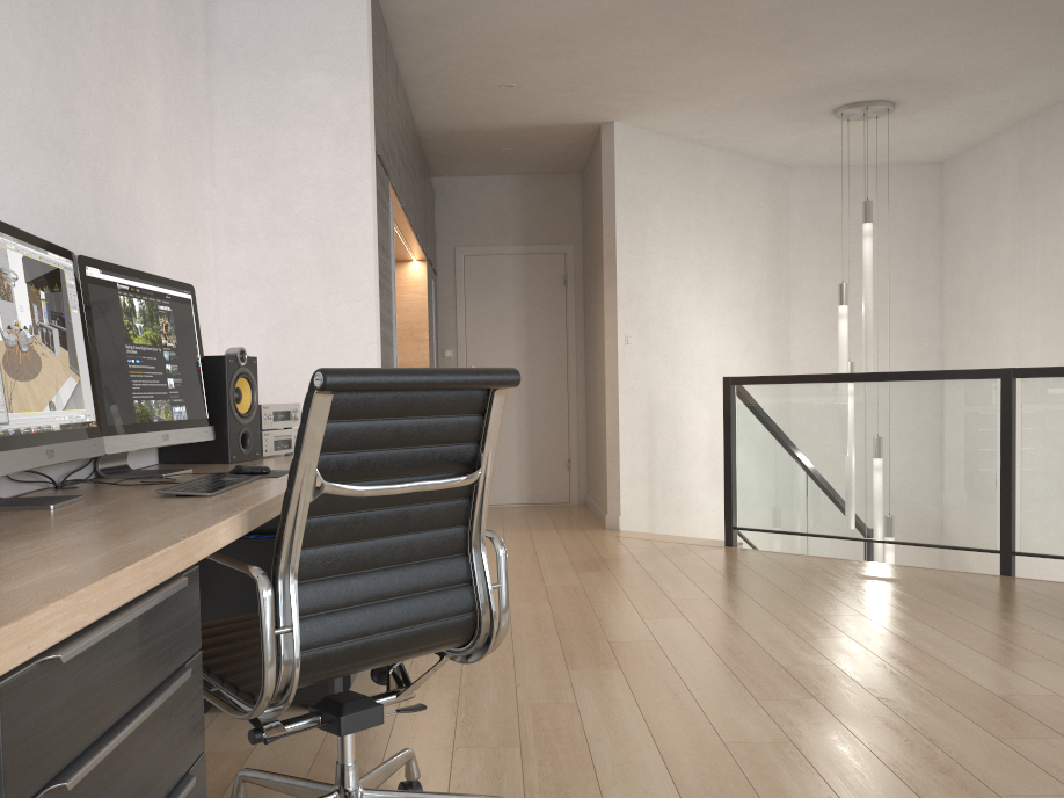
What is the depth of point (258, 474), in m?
2.65
